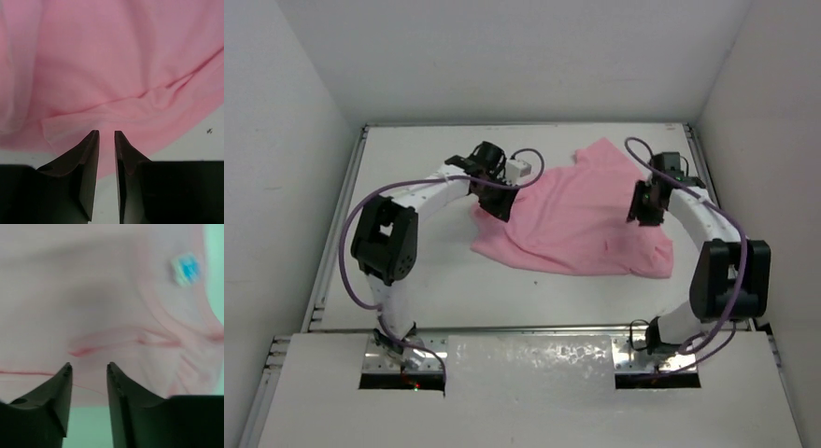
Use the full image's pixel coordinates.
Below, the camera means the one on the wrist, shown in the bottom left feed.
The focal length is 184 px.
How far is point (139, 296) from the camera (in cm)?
20.5
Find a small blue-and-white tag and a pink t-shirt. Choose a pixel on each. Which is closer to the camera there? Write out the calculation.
Small blue-and-white tag: at (185, 268), depth ~ 18.6 cm
Pink t-shirt: at (79, 294), depth ~ 21.4 cm
Depths: 18.6 < 21.4
Closer: small blue-and-white tag
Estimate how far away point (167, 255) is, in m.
0.184
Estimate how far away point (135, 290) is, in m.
0.203
